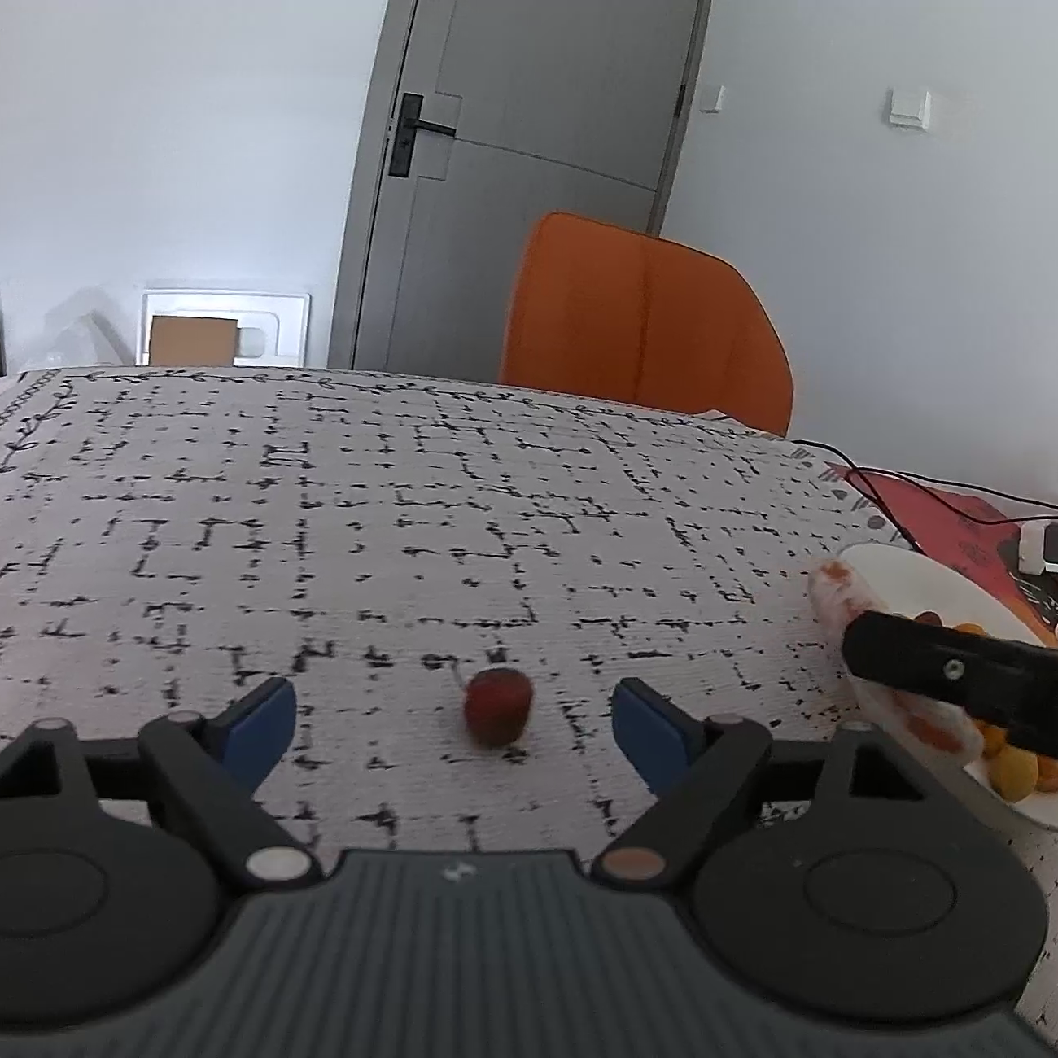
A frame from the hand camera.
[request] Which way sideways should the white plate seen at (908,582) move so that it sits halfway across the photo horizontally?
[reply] Left.
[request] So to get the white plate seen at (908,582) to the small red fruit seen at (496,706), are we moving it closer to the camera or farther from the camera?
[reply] Closer.
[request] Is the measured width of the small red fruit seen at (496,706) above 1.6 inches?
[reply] No.
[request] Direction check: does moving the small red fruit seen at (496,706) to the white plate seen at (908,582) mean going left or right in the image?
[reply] Right.
